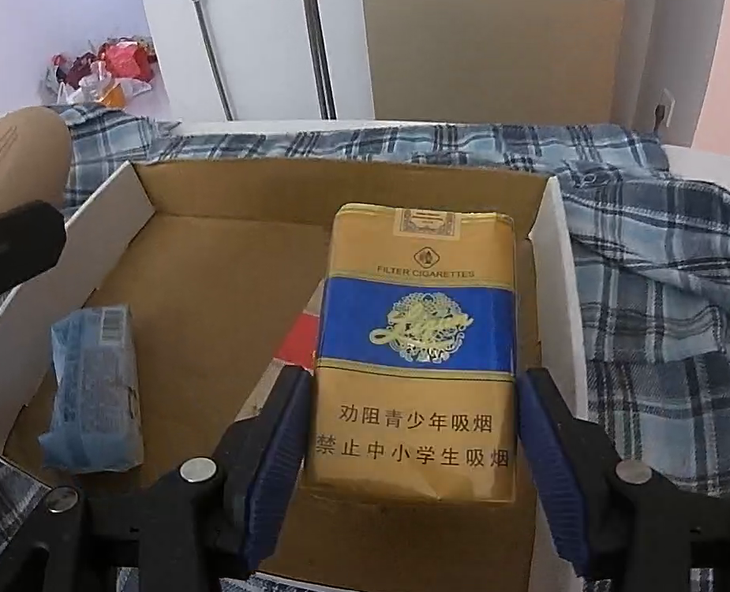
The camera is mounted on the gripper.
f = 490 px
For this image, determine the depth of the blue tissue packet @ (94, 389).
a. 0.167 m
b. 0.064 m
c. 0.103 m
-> a
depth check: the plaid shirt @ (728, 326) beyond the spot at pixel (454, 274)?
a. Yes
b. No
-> a
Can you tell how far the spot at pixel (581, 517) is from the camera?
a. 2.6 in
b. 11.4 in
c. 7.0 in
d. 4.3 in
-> a
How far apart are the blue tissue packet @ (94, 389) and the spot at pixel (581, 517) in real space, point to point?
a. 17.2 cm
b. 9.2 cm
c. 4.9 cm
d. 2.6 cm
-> a
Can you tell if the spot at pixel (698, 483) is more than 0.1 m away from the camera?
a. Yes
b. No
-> a
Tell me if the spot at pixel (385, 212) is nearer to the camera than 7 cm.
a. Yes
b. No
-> b
